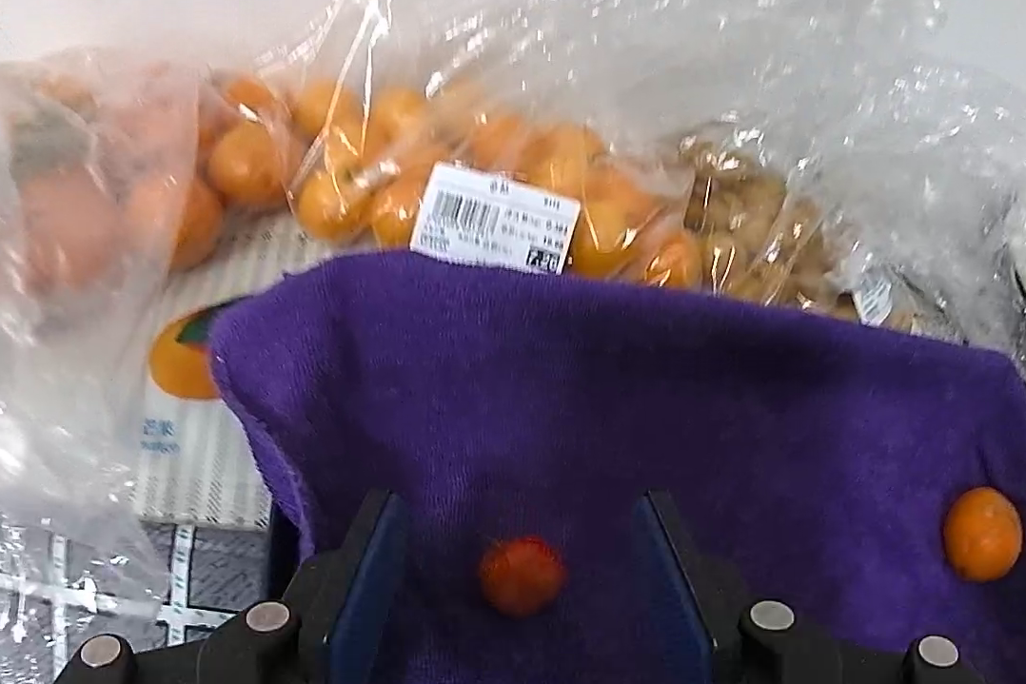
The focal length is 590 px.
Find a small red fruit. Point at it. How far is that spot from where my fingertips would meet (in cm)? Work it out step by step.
Where the fingertips would meet: at (518, 507), depth ≈ 13.1 cm
Small red fruit: at (522, 576), depth ≈ 14.5 cm
Ahead = object depth - fingertip depth = 14.5 - 13.1 = 1.4 cm
Right of the fingertips ≈ 0.1 cm
Down from the fingertips ≈ 2.3 cm
Total distance = √(ahead² + right² + down²) = √(1.4² + 0.1² + 2.3²) = 2.7 cm
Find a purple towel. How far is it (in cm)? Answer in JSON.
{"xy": [720, 419], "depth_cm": 20.7}
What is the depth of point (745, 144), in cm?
24.2
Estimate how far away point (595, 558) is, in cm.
17.1
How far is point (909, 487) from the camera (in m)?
0.21
